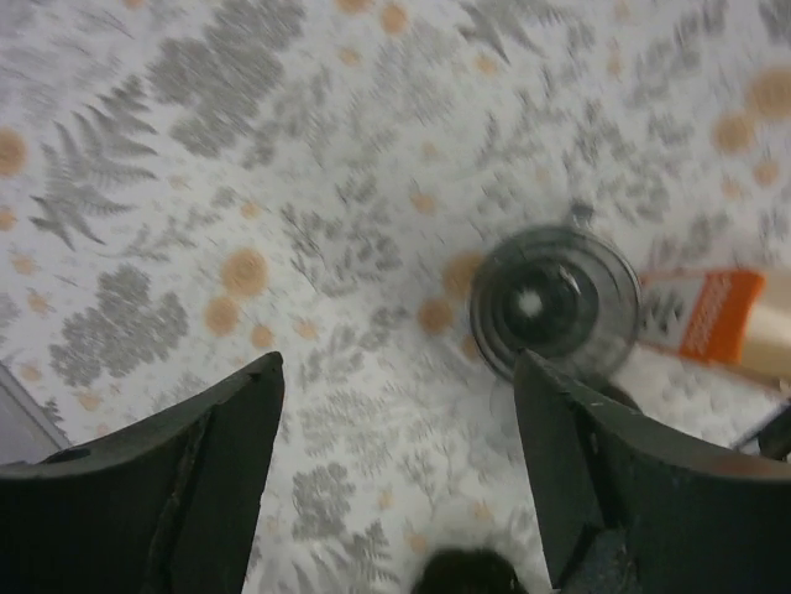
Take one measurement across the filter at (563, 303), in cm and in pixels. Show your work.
Real span ≈ 10.0 cm
Opposite edges: (471, 297), (638, 309)
Apparent span = √((638 − 471)² + (309 − 297)²) = 167 px
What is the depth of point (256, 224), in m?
0.395
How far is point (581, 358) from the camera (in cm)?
30.7
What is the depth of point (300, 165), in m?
0.390
